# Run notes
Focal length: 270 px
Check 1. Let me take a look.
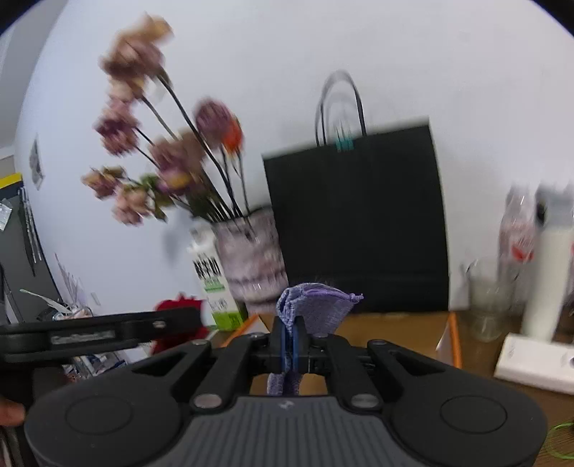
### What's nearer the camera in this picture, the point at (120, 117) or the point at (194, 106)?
the point at (120, 117)

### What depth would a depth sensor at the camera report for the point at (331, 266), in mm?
403 mm

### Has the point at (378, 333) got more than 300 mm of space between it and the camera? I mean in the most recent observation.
yes

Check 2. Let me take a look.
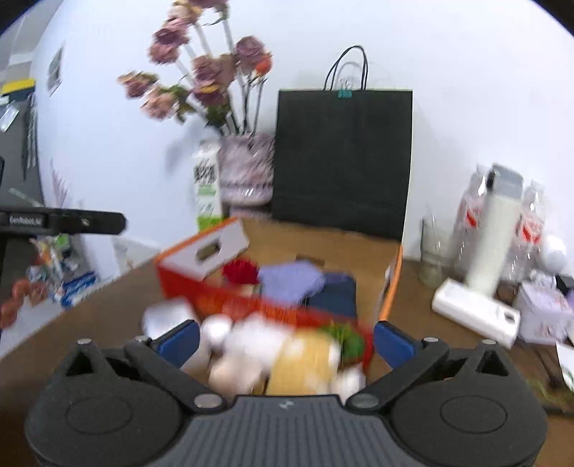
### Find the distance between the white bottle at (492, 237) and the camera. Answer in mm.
325 mm

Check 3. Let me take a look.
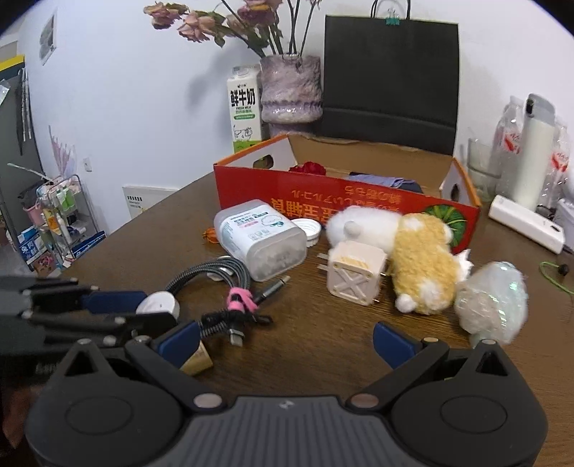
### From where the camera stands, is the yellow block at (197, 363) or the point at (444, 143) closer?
the yellow block at (197, 363)

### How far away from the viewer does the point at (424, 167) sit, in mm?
413 mm

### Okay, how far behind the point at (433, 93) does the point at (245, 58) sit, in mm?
202 mm

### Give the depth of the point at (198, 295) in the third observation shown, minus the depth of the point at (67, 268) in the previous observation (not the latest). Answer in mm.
-1089 mm

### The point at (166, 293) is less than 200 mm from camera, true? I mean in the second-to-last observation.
no

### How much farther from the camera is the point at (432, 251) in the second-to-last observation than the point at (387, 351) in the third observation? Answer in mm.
302 mm

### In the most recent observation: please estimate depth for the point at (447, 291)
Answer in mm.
180 mm

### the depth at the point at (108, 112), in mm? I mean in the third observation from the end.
272 mm

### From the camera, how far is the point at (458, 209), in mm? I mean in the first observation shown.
379 mm

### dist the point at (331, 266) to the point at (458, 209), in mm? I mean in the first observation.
241 mm

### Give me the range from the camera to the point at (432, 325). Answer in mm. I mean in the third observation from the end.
338 mm

